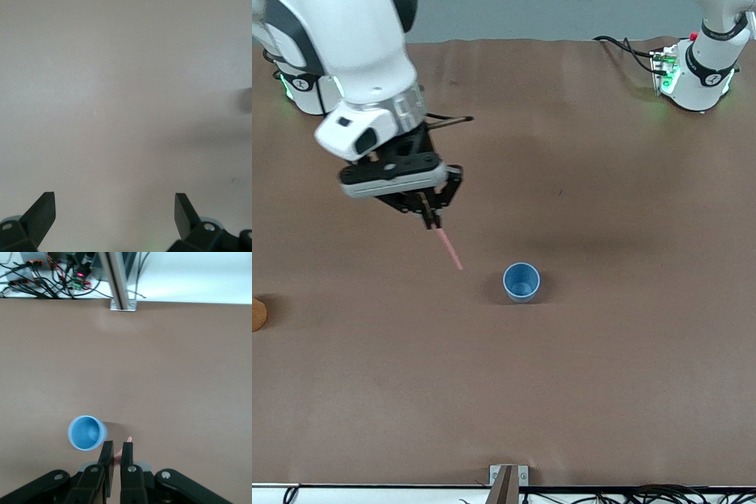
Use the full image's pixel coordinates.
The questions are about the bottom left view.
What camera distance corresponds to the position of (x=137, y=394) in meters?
0.575

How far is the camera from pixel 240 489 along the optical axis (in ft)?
1.584

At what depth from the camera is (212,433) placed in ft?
1.715

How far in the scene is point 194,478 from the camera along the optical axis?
0.501m

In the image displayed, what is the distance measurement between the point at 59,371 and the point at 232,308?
0.557m

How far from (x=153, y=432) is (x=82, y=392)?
0.770 ft

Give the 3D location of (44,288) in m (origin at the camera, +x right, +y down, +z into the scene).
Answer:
(-0.281, -0.310, 0.704)

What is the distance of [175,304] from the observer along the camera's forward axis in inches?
24.75

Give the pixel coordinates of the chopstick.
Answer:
(128,439)

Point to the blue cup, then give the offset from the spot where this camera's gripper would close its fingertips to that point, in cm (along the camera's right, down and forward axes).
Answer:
(87, 433), offset (-9.6, 8.5, 37.1)

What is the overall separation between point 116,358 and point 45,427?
11.27 inches

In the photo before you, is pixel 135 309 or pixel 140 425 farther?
pixel 135 309

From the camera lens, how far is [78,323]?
2.160 ft

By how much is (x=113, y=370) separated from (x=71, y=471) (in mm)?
297

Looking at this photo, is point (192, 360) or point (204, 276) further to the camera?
point (204, 276)

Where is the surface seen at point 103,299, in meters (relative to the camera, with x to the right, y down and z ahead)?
(-0.073, -0.258, 0.668)

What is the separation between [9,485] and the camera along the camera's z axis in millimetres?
555

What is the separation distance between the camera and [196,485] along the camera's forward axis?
99 mm
